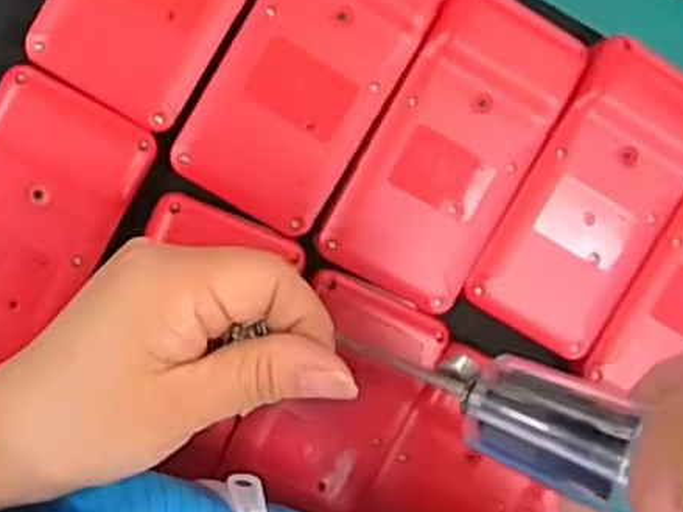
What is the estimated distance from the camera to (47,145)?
0.302m

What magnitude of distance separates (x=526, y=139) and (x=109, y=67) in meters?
0.165

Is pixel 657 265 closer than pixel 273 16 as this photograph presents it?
No

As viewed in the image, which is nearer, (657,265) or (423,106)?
(423,106)

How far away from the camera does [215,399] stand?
252 millimetres

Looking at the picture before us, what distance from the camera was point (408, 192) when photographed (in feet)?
1.143

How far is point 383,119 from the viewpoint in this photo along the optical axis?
34.1 centimetres

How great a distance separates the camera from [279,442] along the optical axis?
35.1 cm

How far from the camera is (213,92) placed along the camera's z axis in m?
0.319

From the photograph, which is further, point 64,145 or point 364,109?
point 364,109

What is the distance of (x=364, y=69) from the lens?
13.18 inches

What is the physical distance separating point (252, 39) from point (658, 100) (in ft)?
0.539

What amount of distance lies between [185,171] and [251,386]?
101mm

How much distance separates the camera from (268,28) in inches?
12.65

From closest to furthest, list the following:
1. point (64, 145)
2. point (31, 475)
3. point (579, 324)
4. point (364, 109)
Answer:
point (31, 475) → point (64, 145) → point (364, 109) → point (579, 324)

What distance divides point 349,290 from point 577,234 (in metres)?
0.097

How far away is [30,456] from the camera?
0.810 ft

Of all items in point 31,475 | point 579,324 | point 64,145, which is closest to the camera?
point 31,475

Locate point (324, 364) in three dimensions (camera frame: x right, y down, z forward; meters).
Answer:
(-0.005, 0.031, 0.252)

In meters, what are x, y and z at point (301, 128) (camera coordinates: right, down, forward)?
(-0.016, -0.048, 0.330)

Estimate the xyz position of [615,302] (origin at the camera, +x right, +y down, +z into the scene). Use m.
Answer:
(0.109, 0.019, 0.382)

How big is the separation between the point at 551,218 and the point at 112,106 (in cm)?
18.1

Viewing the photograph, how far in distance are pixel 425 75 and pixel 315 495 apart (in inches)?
6.73
